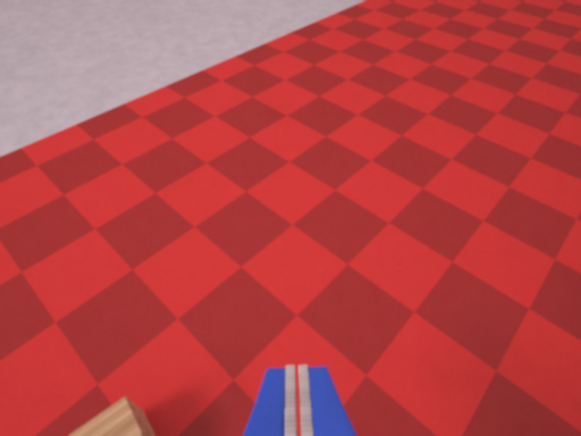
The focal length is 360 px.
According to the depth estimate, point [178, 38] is 79.3 inches from the camera.
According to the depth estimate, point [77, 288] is 8.2 inches from the camera.
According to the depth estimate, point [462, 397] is 6.7 inches from the camera.
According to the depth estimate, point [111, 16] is 87.1 inches from the camera.
